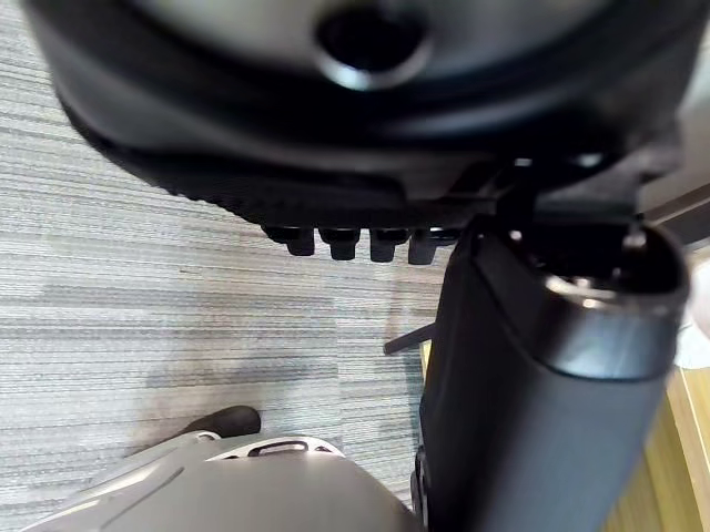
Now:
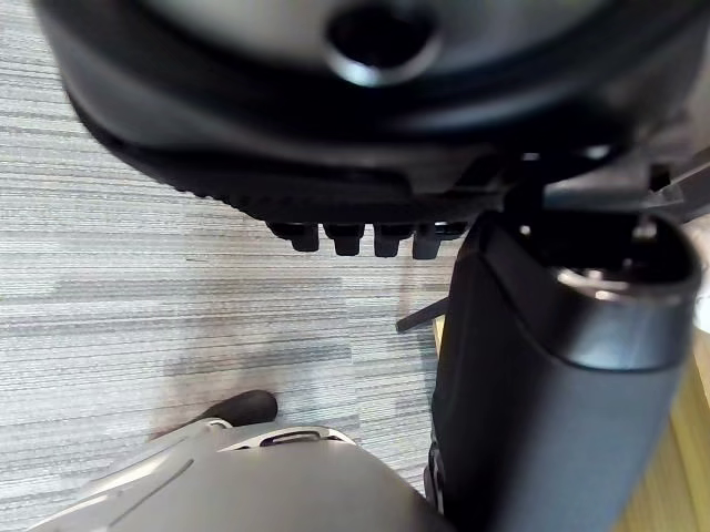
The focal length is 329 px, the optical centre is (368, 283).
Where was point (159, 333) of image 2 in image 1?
[145, 343]
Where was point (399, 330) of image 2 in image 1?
[387, 353]
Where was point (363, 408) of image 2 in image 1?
[346, 430]
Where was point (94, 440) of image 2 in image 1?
[68, 451]
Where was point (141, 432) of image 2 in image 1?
[117, 445]
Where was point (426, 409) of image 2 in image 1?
[409, 433]
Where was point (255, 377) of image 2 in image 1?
[240, 393]
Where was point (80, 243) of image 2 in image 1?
[73, 248]
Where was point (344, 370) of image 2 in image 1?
[330, 390]
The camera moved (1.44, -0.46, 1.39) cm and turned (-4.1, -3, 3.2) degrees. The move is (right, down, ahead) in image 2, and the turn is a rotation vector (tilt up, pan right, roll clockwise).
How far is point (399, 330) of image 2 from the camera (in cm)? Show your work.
In image 1: (387, 353)
Lens distortion: small
With the camera's turn undone = (387, 353) rotated by (4.1, 3, -3.2) degrees = (407, 327)
Shift in x = 407 − 399 = 8 px, too small to triangulate
Depth ≈ 59.2 cm
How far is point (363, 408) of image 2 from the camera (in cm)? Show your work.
In image 1: (346, 430)
Lens distortion: small
With the camera's turn undone = (346, 430) rotated by (4.1, 3, -3.2) degrees = (371, 403)
Shift in x = 371 − 363 = 8 px, too small to triangulate
Depth ≈ 54.6 cm
